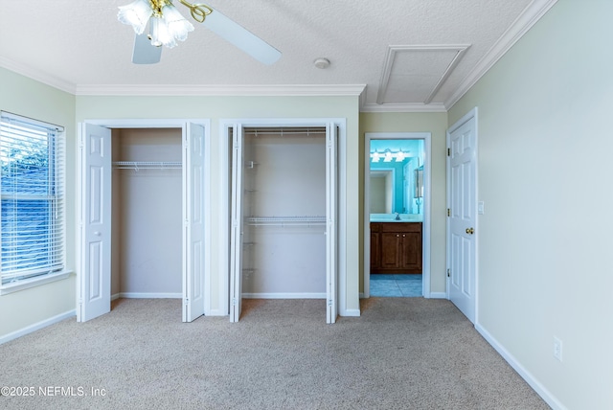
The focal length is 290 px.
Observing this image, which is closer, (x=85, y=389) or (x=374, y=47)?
(x=85, y=389)

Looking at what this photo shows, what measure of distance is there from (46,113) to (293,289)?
3.10 meters

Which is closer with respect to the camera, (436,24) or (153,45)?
(153,45)

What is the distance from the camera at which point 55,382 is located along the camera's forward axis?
1920mm

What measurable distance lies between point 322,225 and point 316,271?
565 millimetres

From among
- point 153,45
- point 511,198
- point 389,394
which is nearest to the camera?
point 153,45

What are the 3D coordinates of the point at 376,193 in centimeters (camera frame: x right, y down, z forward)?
(132, -21, 545)

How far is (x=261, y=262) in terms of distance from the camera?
3.55 meters

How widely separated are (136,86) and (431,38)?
281cm

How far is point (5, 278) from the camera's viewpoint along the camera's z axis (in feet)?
8.12

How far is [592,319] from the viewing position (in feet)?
4.66

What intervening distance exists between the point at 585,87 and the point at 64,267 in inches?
169

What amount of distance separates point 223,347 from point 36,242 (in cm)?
204

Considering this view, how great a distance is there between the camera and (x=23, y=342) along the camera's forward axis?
2441 millimetres

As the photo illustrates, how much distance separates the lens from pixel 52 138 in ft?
9.37

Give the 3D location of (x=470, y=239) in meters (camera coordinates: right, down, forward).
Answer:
(1.62, 0.34, 2.88)

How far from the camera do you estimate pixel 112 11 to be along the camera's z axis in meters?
1.85

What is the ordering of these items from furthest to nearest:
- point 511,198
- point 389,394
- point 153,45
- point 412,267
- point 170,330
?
point 412,267 → point 170,330 → point 511,198 → point 389,394 → point 153,45

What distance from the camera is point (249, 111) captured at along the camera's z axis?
10.0ft

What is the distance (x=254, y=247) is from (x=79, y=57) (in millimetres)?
2426

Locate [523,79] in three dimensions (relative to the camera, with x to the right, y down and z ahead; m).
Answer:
(1.47, -0.85, 1.97)

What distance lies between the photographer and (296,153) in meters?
3.50

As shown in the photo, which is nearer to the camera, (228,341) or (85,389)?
(85,389)
